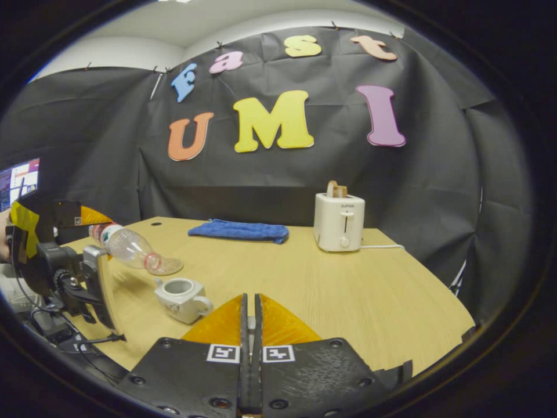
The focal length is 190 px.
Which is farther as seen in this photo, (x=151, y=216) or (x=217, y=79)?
(x=151, y=216)

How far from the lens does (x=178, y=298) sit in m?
0.178

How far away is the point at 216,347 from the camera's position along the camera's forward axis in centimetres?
5.8

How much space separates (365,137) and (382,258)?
1.520ft

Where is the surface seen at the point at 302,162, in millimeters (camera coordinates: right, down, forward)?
(96, -200, 684)

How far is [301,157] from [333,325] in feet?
2.069

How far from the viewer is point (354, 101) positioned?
55.4 centimetres

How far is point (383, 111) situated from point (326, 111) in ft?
0.752

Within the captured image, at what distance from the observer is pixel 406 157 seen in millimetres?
529

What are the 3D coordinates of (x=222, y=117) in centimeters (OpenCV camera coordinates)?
(-26.1, -52.0, 77.9)

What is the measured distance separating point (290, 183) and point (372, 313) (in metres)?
0.584

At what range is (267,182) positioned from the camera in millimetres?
739

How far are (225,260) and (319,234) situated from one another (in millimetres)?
270

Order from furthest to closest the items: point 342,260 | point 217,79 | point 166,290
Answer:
point 217,79 > point 342,260 > point 166,290

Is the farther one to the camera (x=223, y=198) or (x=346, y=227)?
(x=223, y=198)

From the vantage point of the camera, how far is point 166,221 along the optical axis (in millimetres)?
828

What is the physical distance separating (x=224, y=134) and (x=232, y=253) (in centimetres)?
63.7

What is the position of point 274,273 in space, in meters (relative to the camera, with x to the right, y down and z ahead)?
(-0.005, 0.156, 0.370)

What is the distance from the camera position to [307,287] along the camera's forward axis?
1.027 ft

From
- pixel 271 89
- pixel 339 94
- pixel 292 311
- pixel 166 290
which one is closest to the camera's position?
pixel 166 290

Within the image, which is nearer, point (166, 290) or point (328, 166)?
point (166, 290)

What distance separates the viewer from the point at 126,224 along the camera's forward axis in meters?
0.934

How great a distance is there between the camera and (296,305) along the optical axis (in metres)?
0.255
